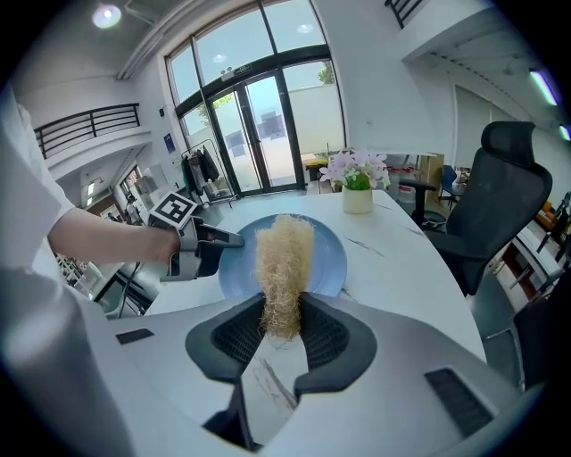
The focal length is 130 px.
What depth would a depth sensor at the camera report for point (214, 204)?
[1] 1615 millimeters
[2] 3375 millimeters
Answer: [2]
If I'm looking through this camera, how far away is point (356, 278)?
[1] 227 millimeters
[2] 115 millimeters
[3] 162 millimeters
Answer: [1]
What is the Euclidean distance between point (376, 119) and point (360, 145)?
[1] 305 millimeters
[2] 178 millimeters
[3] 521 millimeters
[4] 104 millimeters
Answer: [3]
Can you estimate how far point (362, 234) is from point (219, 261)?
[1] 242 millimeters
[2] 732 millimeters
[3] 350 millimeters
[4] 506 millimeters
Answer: [3]
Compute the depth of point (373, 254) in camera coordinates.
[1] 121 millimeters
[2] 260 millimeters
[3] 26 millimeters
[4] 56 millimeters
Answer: [2]
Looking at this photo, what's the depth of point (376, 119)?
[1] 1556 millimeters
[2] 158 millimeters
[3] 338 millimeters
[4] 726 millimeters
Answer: [1]
